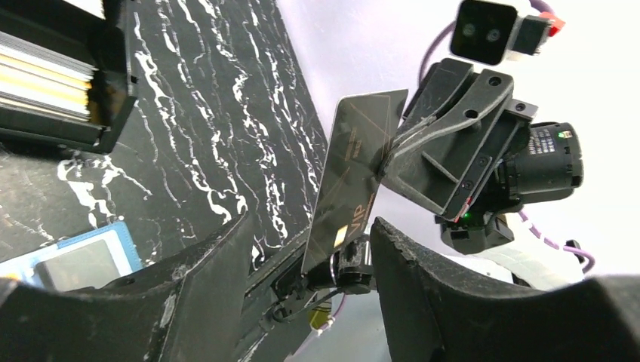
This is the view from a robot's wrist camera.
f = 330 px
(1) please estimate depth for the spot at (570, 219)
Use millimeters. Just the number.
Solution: 607
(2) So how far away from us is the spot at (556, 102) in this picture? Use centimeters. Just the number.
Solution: 56.2
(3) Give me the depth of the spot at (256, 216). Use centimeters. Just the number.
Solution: 50.3
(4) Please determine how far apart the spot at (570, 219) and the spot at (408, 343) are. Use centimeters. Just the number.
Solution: 69.3
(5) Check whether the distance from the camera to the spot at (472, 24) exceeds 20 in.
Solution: No.
